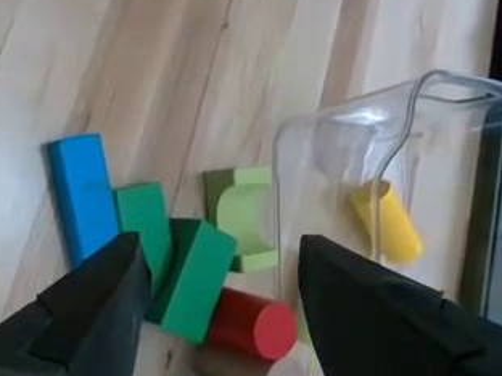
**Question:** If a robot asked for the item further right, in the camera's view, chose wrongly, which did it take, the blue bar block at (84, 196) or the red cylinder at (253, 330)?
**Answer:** the blue bar block

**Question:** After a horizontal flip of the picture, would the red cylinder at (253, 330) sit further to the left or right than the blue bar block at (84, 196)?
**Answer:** left

